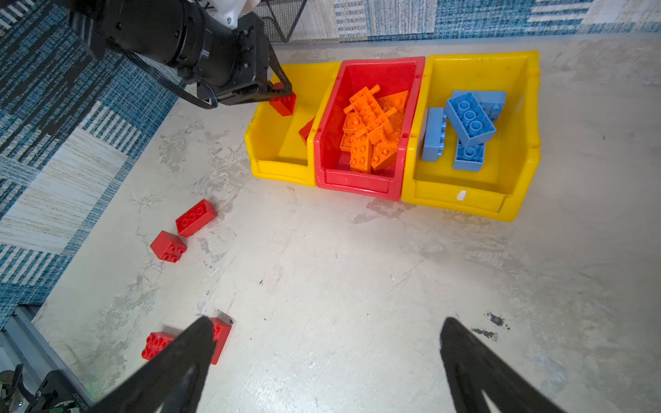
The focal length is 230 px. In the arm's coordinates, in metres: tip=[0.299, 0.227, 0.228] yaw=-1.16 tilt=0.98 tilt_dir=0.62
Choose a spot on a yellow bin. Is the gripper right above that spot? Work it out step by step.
Yellow bin: pixel (487, 192)
Going straight down, the gripper lands at: (378, 334)
Error right in the image ≈ 0.137 m
Error up in the image ≈ 0.128 m
Image right, in the arm's axes = (cos(yaw), sin(yaw)) = (cos(-1.16), sin(-1.16)) = (0.399, -0.917)
Image up, in the arm's axes = (-sin(yaw), cos(yaw)) = (0.917, 0.399)
Move = error right × image right + error up × image up = 0.137 × (0.399, -0.917) + 0.128 × (0.917, 0.399) = (0.172, -0.075) m
Goal = tip + move = (0.299, 0.227) + (0.172, -0.075) = (0.471, 0.152) m
Distance to move = √(0.172² + (-0.075)²) = 0.188 m
Lined up (within 0.02 m)? 0.188 ≥ 0.02, so no
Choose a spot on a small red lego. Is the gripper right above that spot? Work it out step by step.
Small red lego: pixel (200, 214)
Going straight down, the gripper lands at: (378, 334)
Error right in the image ≈ -0.282 m
Error up in the image ≈ 0.175 m
Image right, in the arm's axes = (cos(yaw), sin(yaw)) = (cos(-1.16), sin(-1.16)) = (0.399, -0.917)
Image up, in the arm's axes = (-sin(yaw), cos(yaw)) = (0.917, 0.399)
Move = error right × image right + error up × image up = -0.282 × (0.399, -0.917) + 0.175 × (0.917, 0.399) = (0.048, 0.328) m
Goal = tip + move = (0.299, 0.227) + (0.048, 0.328) = (0.347, 0.555) m
Distance to move = √(0.048² + 0.328²) = 0.331 m
Lined up (within 0.02 m)? 0.331 ≥ 0.02, so no
